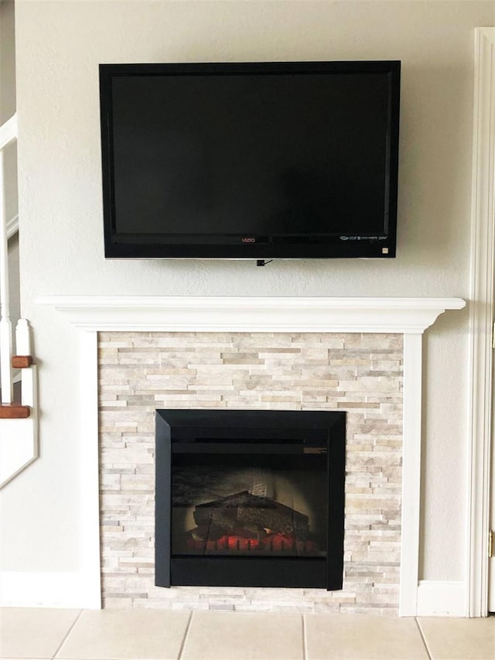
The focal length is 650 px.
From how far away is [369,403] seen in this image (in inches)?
89.0

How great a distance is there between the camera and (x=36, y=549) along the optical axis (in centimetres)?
237

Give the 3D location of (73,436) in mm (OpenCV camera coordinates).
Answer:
(-625, 384, 2340)

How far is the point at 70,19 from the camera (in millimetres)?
2203

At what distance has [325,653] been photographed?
2057mm

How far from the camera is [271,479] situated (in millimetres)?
2322

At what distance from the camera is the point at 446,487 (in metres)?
2.29

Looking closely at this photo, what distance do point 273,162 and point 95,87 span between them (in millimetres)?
681

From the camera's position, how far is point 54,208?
227cm

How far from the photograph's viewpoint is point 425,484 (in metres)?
2.28

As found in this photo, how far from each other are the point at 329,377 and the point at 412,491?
1.61ft

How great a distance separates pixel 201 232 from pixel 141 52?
66cm

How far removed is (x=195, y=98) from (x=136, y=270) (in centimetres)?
61

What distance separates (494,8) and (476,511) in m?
1.70

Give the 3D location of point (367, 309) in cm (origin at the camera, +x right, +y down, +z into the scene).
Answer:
(40, -7, 217)

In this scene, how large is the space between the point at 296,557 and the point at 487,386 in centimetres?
90

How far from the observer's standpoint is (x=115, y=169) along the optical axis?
2119mm

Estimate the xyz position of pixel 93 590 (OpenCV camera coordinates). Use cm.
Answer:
(-55, 94, 233)
